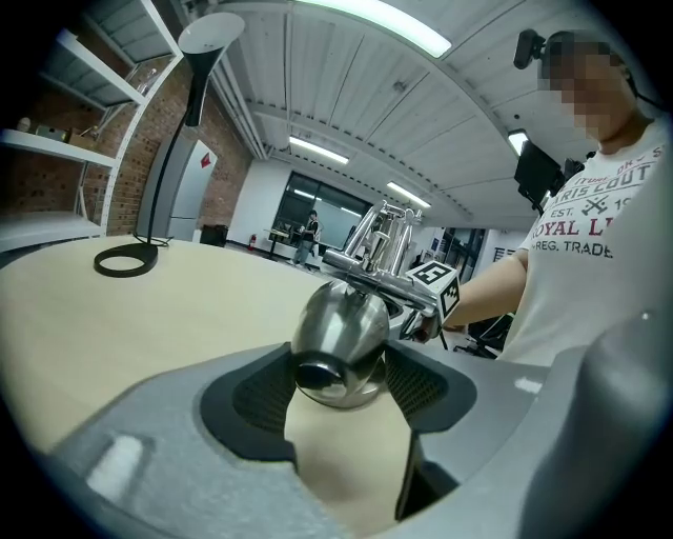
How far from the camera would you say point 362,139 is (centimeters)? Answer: about 227.5 cm
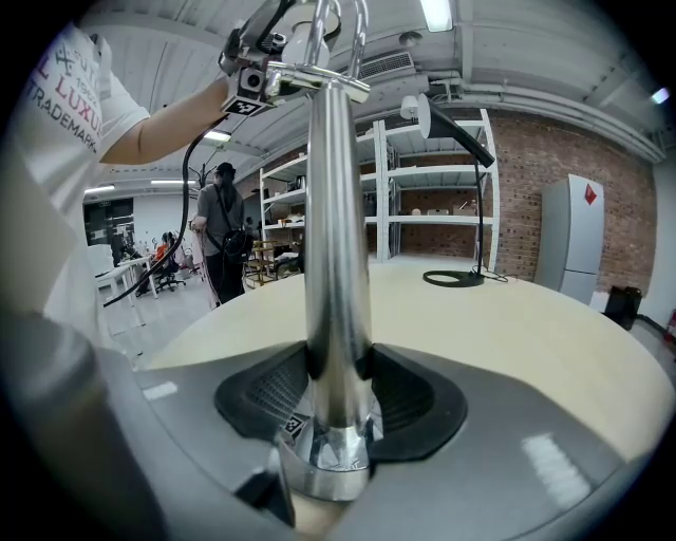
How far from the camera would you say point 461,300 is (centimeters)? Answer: about 31.4 cm
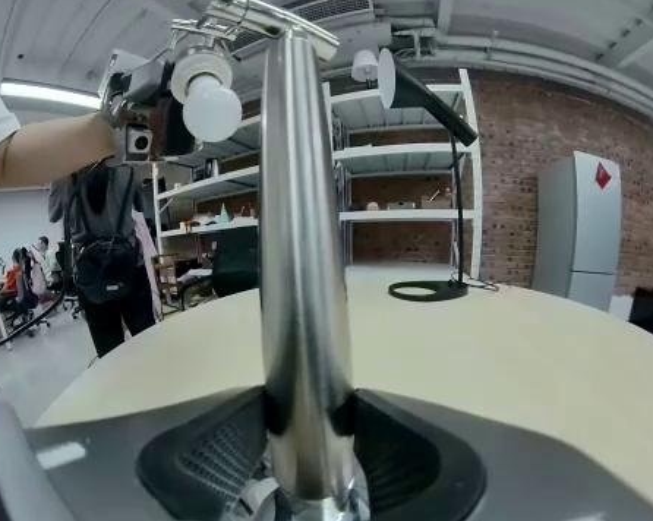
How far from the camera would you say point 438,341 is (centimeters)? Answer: about 28.0 cm
